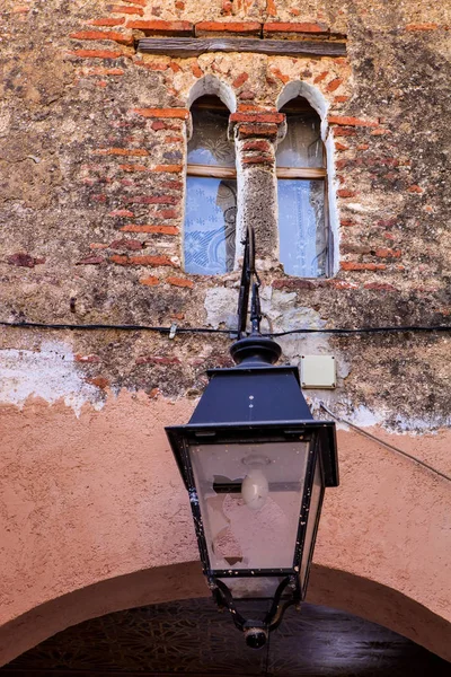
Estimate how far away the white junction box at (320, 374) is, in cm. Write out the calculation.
Endpoints: (299, 372), (336, 372)
Actual size: about 15.0 cm
Size in pixels = 336 - 299 = 37 px
Focal length: about 960 px
Depth = focal length * actual size / size in pixels = 960 * 15.0 / 37 = 389.2 cm
